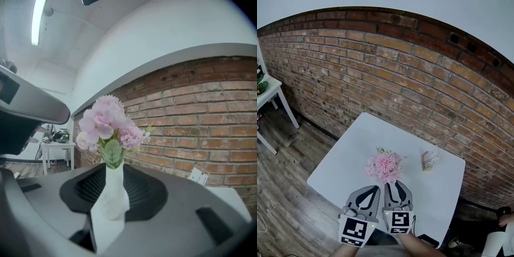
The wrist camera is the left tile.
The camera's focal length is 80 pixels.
Q1. Am I right that the surface at [157, 95] is closer to the camera than the surface at [107, 79], or not? Yes or no?
A1. Yes.

Q2. Am I right that the surface at [168, 154] is closer to the camera than the surface at [106, 93], or not? Yes or no?
A2. Yes.

Q3. Am I right that the surface at [63, 154] is closer to the camera than the surface at [179, 147], or not? Yes or no?
A3. No.

Q4. Depth estimate for the surface at [152, 133], please. Answer in centimeters. No need to be exact. Just the number.
A4. 48

Q5. From the surface at [157, 95], how far is the surface at [106, 93] in centimeters? No need to be exact. Just the number.
A5. 53

